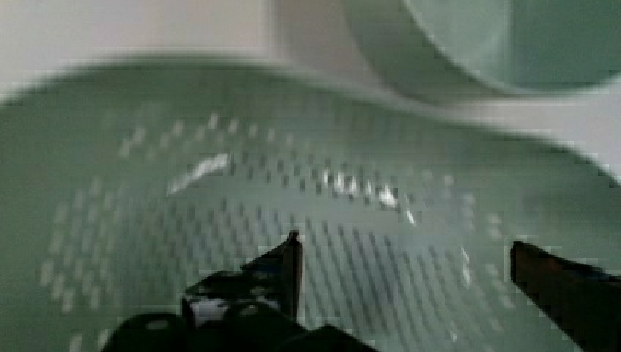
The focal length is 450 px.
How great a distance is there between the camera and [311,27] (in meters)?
0.239

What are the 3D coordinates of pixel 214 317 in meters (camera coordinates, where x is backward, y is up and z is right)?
(-0.103, -0.033, -0.023)

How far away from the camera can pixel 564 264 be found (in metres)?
0.140

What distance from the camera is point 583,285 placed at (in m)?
0.128

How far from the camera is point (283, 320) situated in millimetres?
99

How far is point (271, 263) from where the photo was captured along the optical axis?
0.132 m

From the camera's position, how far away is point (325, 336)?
0.085 metres

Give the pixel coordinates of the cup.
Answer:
[469, 44]

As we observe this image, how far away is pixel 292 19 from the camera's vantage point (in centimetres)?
24.0

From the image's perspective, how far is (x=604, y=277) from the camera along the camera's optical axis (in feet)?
0.419
